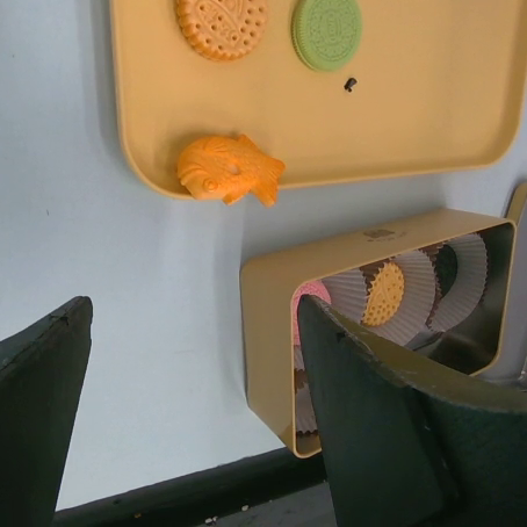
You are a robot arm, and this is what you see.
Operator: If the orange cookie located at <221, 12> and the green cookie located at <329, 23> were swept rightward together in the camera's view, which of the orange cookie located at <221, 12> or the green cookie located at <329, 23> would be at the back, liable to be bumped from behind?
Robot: The orange cookie.
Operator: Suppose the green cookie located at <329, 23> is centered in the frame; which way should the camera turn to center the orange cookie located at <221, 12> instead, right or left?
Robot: Left.
